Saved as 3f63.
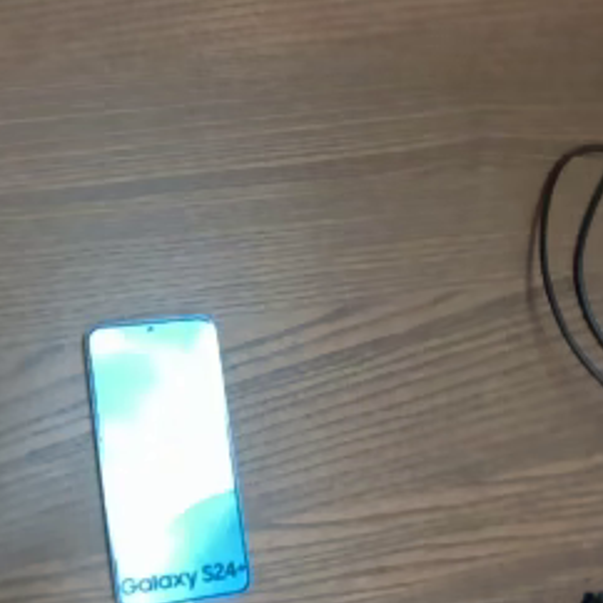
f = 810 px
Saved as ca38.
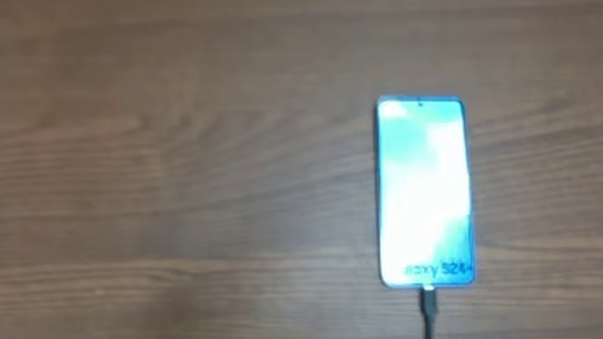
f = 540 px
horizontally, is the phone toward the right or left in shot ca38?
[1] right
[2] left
1
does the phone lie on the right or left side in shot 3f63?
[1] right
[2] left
2
